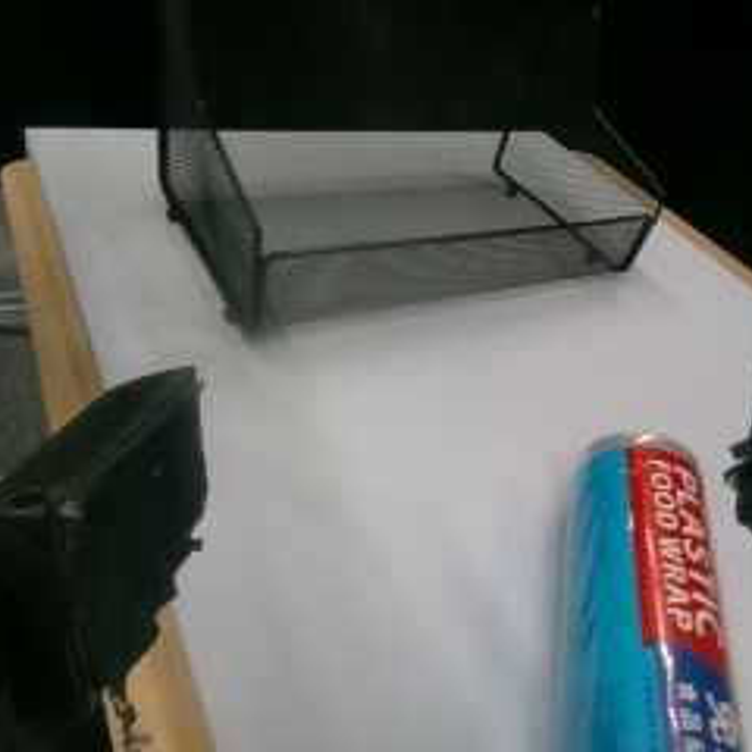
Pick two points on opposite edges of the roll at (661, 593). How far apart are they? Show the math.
Actual size ≈ 5.4 cm
Edges: (565, 593), (715, 593)
Size in the image = 715 - 565 = 150 px
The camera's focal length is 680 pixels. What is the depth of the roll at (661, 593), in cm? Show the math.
Distance from the camera = focal length · actual size / size in the image = 680 · 5.4 / 150 = 24.5 cm
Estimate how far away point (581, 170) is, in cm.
53.7
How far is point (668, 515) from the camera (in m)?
0.272
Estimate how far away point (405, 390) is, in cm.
37.8
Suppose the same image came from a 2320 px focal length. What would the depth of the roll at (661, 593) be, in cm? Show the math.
Distance from the camera = focal length · actual size / size in the image = 2320 · 5.4 / 150 = 83.5 cm
